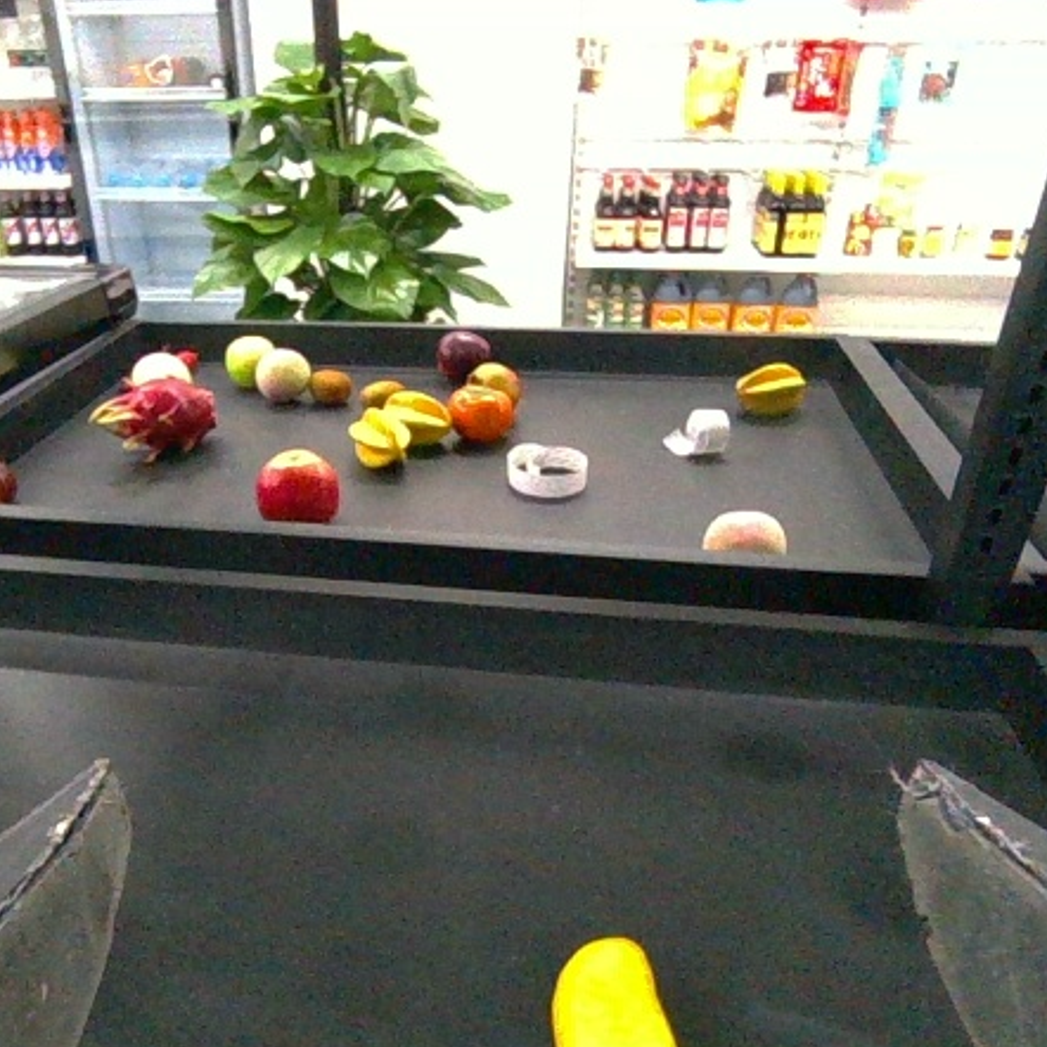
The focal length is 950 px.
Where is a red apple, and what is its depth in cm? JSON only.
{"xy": [297, 484], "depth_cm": 106.1}
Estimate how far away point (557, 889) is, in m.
0.634
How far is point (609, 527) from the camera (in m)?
1.090
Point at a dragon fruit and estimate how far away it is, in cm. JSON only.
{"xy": [159, 418], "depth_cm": 123.8}
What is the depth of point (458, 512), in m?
1.124
